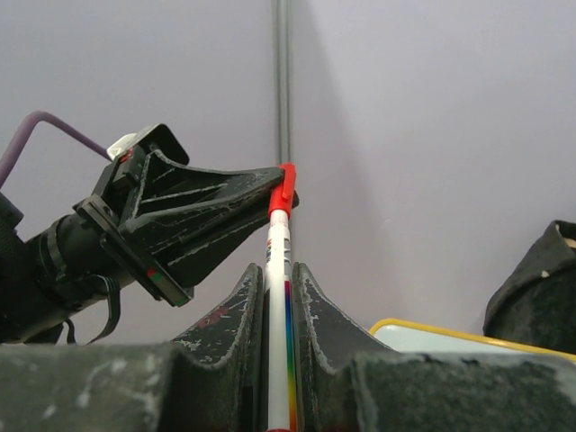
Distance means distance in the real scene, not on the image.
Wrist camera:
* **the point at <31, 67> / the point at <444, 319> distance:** 82 cm
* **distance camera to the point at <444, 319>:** 76 cm
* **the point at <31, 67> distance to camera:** 54 cm
